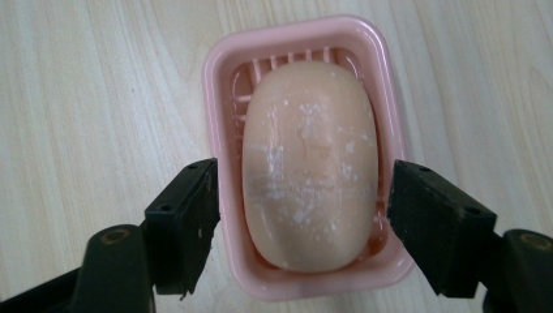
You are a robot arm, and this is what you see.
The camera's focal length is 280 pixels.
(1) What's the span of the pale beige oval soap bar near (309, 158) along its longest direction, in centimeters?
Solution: It's 8.9 cm long.
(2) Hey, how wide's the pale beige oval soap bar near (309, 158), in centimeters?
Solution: That'd be about 5.6 cm.
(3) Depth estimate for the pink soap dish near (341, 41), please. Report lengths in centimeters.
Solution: Depth: 13.0 cm.
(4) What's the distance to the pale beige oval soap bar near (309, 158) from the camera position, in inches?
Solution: Around 4.4 in.
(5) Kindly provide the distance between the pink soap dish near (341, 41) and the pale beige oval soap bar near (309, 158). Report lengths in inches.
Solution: It comes to 2.3 in.
